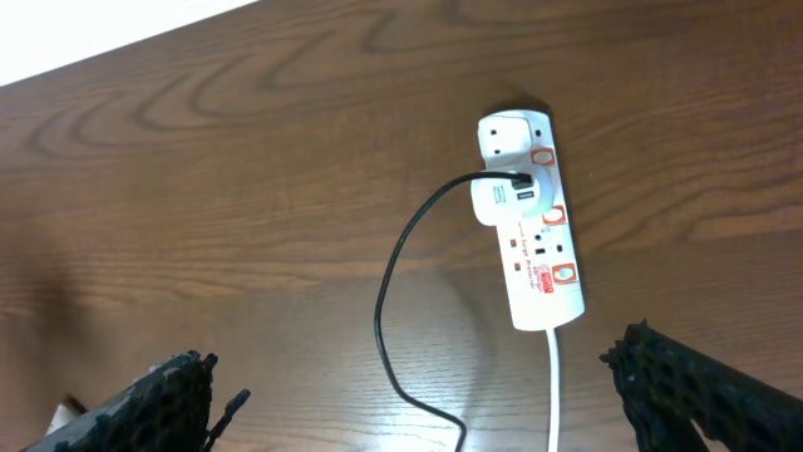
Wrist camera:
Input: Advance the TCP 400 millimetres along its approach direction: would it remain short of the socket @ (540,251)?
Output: No.
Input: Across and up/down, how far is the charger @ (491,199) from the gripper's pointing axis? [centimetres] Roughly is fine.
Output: 8 right, 6 down
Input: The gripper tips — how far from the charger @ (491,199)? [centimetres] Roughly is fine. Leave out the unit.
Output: 28
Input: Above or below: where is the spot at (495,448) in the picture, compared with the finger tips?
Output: Below.
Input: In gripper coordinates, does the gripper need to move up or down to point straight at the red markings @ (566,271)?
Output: down
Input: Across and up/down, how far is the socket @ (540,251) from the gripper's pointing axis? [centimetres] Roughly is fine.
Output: 13 right, 11 down
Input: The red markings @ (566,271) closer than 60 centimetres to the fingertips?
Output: Yes.
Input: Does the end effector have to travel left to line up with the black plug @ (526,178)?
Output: No.
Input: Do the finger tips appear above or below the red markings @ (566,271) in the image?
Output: Below.
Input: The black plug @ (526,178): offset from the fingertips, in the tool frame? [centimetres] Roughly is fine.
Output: 11 right, 4 down, 26 forward
